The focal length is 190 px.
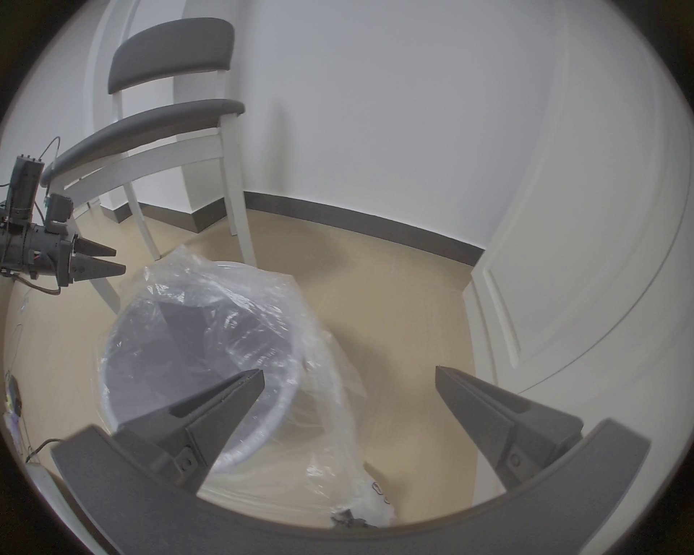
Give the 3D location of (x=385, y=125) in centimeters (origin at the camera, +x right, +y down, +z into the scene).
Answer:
(12.5, -50.3, 50.3)

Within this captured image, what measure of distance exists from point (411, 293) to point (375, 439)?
0.406m

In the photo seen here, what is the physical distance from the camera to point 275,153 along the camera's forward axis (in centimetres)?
65.2

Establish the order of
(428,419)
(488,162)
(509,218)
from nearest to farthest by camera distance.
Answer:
1. (428,419)
2. (509,218)
3. (488,162)

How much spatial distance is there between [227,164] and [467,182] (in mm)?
698

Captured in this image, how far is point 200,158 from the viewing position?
0.707 feet

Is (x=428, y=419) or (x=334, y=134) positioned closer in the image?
(x=428, y=419)

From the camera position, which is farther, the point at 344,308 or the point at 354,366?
the point at 344,308

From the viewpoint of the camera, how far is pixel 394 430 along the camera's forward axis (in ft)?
0.939

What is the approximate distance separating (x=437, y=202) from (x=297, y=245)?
1.782 ft

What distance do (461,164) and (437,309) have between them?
19.27 inches

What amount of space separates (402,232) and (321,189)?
375mm

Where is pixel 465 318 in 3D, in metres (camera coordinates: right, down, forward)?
(0.361, 0.123, 0.511)

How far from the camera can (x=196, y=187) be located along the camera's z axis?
0.575m

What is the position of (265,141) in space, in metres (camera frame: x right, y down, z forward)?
(-0.340, -0.563, 0.625)

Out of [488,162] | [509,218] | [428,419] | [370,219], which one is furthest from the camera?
[370,219]

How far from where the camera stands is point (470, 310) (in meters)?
0.505

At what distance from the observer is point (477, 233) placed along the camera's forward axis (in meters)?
0.640

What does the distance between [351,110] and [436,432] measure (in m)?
0.907

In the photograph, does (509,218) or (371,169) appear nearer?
(509,218)

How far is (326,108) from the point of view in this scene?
50.5 centimetres

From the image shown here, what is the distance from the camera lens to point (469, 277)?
2.187ft

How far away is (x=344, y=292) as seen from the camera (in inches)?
20.99
